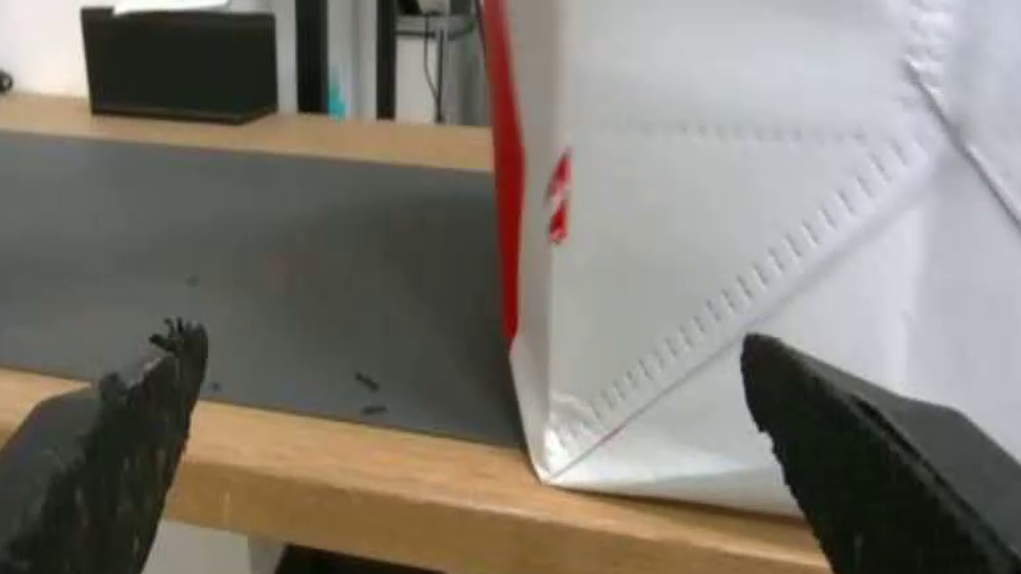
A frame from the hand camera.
Prompt: what length is the black tissue box at 178,65
Response: 22.9 centimetres

Prompt: what depth is the black tissue box at 178,65 at
Response: 77.3 centimetres

